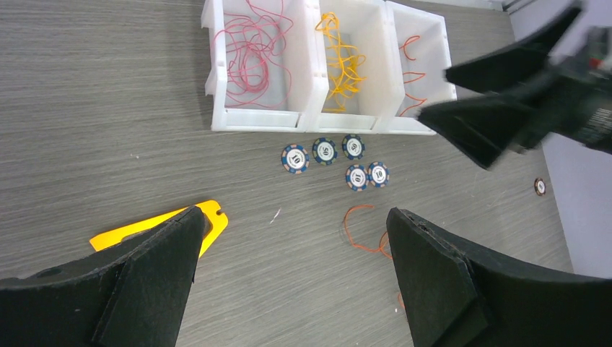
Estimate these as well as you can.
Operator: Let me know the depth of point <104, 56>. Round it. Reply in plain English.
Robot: Estimated at 34 cm.
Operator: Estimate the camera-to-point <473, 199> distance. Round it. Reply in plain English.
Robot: That's 58 cm.
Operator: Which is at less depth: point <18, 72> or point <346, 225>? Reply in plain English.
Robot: That would be point <18, 72>.
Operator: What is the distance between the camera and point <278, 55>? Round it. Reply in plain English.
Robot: Roughly 44 cm from the viewpoint.
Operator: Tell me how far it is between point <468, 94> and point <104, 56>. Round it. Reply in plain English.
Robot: That's roughly 61 cm.
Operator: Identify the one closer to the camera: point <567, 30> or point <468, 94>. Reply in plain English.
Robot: Point <567, 30> is in front.
